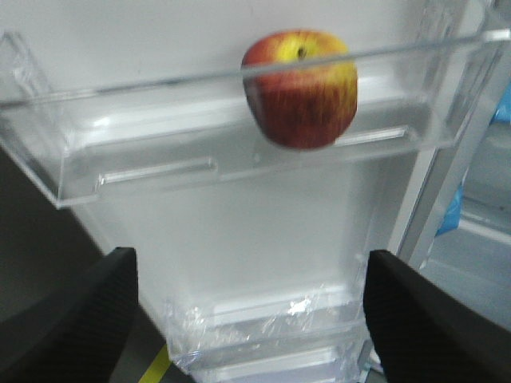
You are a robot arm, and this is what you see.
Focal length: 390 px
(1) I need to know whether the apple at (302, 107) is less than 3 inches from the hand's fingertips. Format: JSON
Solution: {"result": false}
